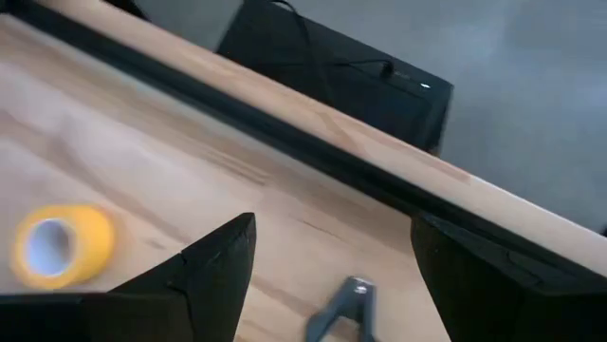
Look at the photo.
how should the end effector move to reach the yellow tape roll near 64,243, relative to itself left 0.194 metres; down 0.074 metres; forward 0.098 metres
